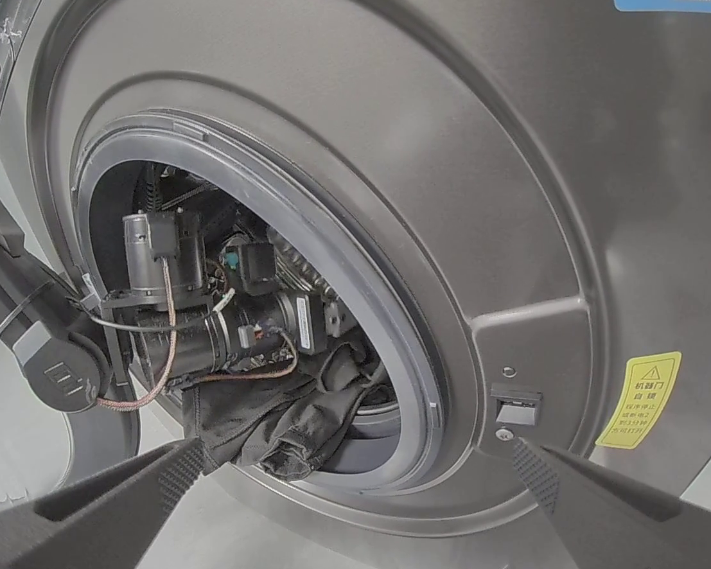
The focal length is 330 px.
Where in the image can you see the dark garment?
[283,428]

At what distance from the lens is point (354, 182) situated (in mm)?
110

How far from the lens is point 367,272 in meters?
0.127

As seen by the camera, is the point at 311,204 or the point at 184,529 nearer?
the point at 311,204

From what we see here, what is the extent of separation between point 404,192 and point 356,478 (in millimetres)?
242

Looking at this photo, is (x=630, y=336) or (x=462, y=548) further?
(x=462, y=548)

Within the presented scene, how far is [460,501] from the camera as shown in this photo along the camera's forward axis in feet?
0.660

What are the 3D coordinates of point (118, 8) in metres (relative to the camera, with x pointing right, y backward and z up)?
(-0.104, -0.098, 0.120)

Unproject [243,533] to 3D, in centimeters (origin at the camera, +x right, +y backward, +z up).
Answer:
(-21.0, -53.0, -47.8)

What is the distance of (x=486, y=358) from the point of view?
0.418ft

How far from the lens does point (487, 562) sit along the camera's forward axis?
0.250 meters

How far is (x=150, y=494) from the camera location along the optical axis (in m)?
0.067

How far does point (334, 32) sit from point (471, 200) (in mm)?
63

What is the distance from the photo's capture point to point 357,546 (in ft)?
1.275

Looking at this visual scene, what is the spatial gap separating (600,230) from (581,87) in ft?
0.124

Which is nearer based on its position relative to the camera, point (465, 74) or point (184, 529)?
point (465, 74)

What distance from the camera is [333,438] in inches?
11.36

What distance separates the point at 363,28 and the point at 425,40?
0.018 metres
